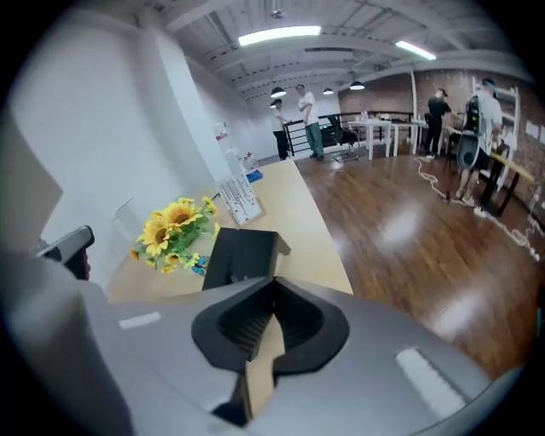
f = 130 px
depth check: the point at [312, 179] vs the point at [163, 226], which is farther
The point at [312, 179]
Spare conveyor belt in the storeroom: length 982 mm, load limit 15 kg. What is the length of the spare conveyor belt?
982 mm
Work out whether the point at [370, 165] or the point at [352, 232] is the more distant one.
The point at [370, 165]
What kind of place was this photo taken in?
An indoor office or workshop
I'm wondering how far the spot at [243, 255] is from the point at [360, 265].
About 104.5 centimeters
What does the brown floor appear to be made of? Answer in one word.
Wood
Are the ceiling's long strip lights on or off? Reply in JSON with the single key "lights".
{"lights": "on"}
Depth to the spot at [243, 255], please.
About 18.0 centimeters
